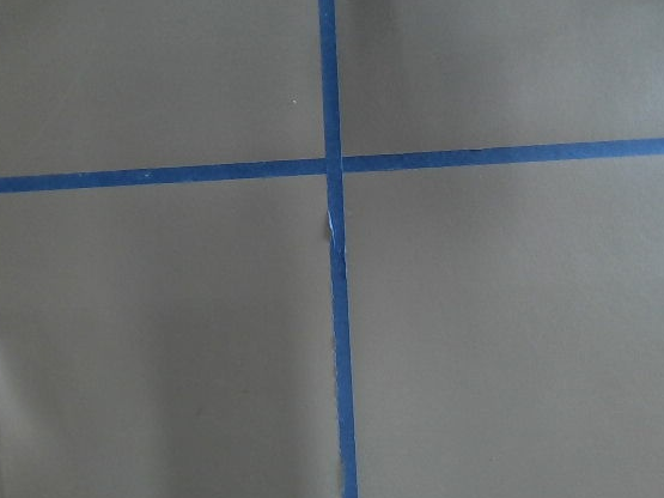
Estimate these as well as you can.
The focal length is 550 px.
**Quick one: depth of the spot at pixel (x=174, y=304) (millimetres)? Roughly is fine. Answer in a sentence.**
I'd say 352 mm.

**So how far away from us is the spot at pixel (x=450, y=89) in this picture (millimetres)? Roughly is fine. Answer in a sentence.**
It's about 340 mm away.

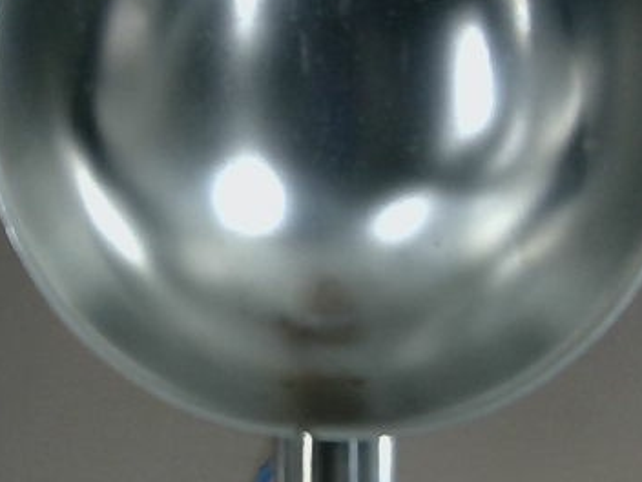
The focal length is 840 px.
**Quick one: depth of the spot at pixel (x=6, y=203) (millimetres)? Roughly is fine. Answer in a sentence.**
I'd say 130 mm.

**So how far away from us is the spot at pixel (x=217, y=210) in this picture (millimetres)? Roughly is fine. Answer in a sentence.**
It's about 135 mm away.

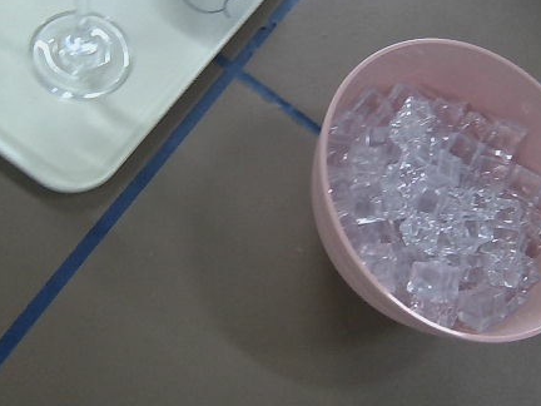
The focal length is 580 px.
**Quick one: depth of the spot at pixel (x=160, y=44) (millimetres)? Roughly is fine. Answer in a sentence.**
I'd say 441 mm.

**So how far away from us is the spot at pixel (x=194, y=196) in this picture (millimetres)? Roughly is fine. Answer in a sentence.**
It's about 411 mm away.

